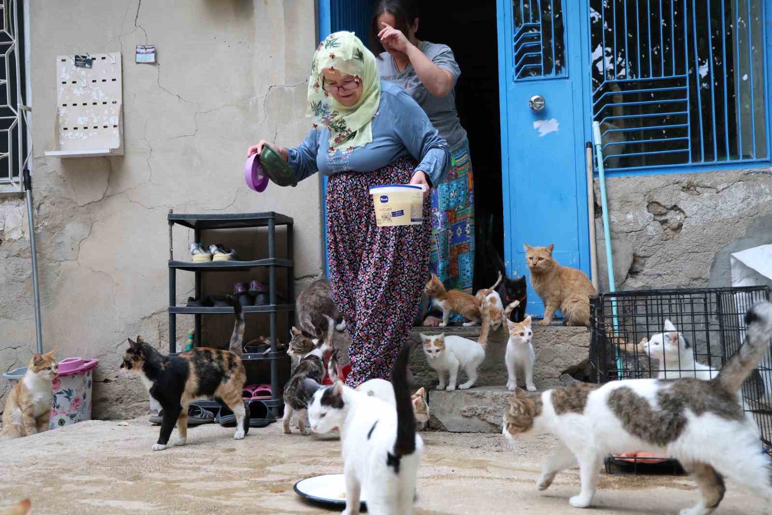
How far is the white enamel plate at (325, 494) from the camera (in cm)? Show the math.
Opposite edges: (293, 488), (363, 496)
Real span across the view ≈ 25.4 cm
Span in pixels = √((363 - 293)² + (496 - 488)²) = 70 px
Focal length ≈ 690 px
Depth = focal length × real span / span in pixels = 690 × 25.4 / 70 = 250.4 cm
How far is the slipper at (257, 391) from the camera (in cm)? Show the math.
Opposite edges: (242, 391), (271, 391)
Real span across the view ≈ 18.9 cm
Span in pixels = 271 - 242 = 29 px
Depth = focal length × real span / span in pixels = 690 × 18.9 / 29 = 449.7 cm
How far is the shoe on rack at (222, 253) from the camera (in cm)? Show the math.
Opposite edges: (210, 253), (235, 251)
Real span across the view ≈ 16.8 cm
Span in pixels = √((235 - 210)² + (253 - 251)²) = 25 px
Depth = focal length × real span / span in pixels = 690 × 16.8 / 25 = 463.7 cm
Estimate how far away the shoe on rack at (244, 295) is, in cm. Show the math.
Opposite edges: (237, 282), (247, 305)
Real span across the view ≈ 17.1 cm
Span in pixels = √((247 - 237)² + (305 - 282)²) = 25 px
Depth = focal length × real span / span in pixels = 690 × 17.1 / 25 = 472.0 cm
